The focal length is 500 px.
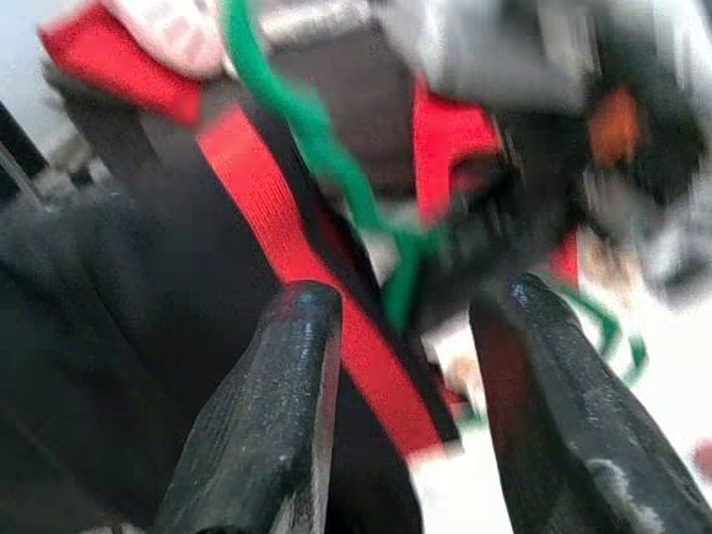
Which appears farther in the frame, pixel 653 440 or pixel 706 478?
pixel 706 478

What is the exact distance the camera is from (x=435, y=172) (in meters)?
0.898

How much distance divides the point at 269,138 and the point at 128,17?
1.064 meters

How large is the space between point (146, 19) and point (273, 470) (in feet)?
3.774

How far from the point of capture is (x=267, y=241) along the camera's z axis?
15.0 cm

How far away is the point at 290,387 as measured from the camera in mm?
63

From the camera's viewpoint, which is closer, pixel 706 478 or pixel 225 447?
pixel 225 447

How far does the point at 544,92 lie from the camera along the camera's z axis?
0.372 feet

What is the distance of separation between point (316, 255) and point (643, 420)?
0.108 metres

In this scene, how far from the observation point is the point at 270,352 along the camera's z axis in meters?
0.069

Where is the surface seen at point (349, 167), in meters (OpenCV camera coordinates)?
(-0.002, -0.031, 0.156)

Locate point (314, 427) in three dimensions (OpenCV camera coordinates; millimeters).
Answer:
(-5, 20, 61)

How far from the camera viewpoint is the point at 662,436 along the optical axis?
5.9cm

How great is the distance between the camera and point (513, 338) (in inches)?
3.01

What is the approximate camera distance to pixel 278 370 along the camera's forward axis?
6.6 centimetres

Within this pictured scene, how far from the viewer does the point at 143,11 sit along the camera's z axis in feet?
3.270

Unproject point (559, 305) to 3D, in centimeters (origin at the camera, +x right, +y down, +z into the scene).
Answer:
(3.4, 0.6, 8.1)
